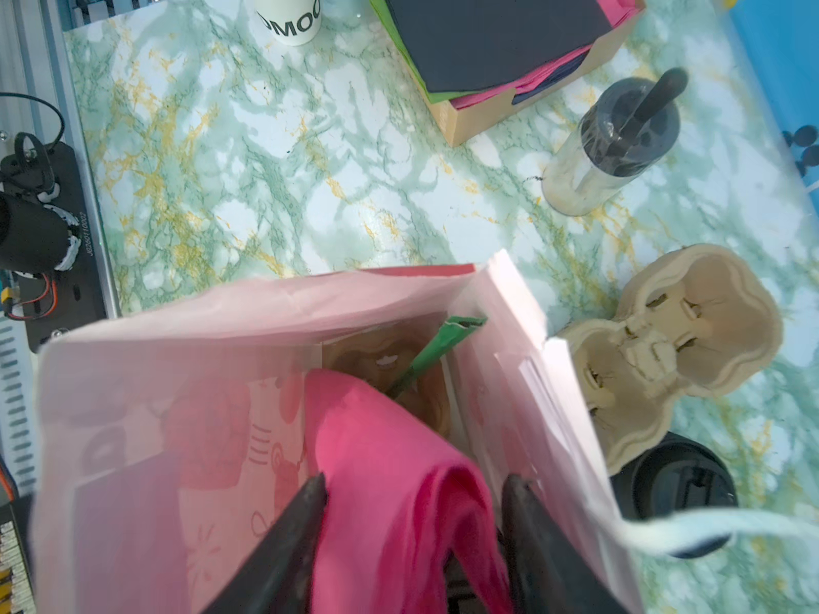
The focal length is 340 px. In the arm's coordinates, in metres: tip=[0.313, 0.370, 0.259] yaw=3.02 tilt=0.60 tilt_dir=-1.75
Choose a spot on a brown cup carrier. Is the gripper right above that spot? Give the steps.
Brown cup carrier: pixel (690, 335)
Where the gripper would land: (409, 492)
Gap right in the image ≈ 0.263 m
Gap up in the image ≈ 0.046 m
Image right, in the arm's axes = (cos(yaw), sin(yaw)) = (cos(3.02), sin(3.02)) = (-0.993, 0.121)
Image up, in the arm's axes = (-sin(yaw), cos(yaw)) = (-0.121, -0.993)
Move = gap right * image right + gap up * image up = 0.263 * (-0.993, 0.121) + 0.046 * (-0.121, -0.993) = (-0.267, -0.014) m
Goal = tip + move = (0.313, 0.370) + (-0.267, -0.014) = (0.046, 0.356) m
Distance to move = sqrt((-0.267)^2 + (-0.014)^2) = 0.267 m
Lined up (within 0.02 m)? 0.267 >= 0.02, so no
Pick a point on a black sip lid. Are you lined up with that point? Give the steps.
Black sip lid: pixel (677, 478)
Where the gripper would land: (409, 492)
Gap right in the image ≈ 0.221 m
Gap up in the image ≈ -0.062 m (measured in the arm's xy plane; from this camera angle, the point appears above the landing spot)
Image right, in the arm's axes = (cos(yaw), sin(yaw)) = (cos(3.02), sin(3.02)) = (-0.993, 0.121)
Image up, in the arm's axes = (-sin(yaw), cos(yaw)) = (-0.121, -0.993)
Move = gap right * image right + gap up * image up = 0.221 * (-0.993, 0.121) + (-0.062) * (-0.121, -0.993) = (-0.212, 0.088) m
Goal = tip + move = (0.313, 0.370) + (-0.212, 0.088) = (0.101, 0.458) m
Distance to move = sqrt((-0.212)^2 + 0.088^2) = 0.230 m
Lined up (within 0.02 m)? 0.230 >= 0.02, so no
